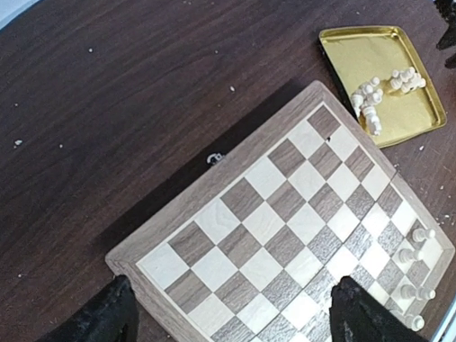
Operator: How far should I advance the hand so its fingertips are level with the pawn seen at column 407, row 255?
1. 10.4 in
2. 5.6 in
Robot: 2
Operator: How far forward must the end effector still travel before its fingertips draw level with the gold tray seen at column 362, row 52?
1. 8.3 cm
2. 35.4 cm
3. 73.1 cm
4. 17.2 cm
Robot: 2
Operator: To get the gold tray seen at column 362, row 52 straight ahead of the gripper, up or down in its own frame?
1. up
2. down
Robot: 1
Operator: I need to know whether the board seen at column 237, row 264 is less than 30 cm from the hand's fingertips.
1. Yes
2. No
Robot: 1
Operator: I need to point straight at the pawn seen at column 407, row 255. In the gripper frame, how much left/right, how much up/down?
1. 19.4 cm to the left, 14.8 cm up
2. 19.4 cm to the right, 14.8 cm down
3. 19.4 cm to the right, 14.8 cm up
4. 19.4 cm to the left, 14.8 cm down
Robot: 2
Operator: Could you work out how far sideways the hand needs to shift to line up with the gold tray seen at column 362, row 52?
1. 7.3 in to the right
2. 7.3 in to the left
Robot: 1
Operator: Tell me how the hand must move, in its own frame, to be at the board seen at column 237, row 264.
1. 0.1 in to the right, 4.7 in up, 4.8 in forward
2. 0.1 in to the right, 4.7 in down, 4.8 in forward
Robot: 2
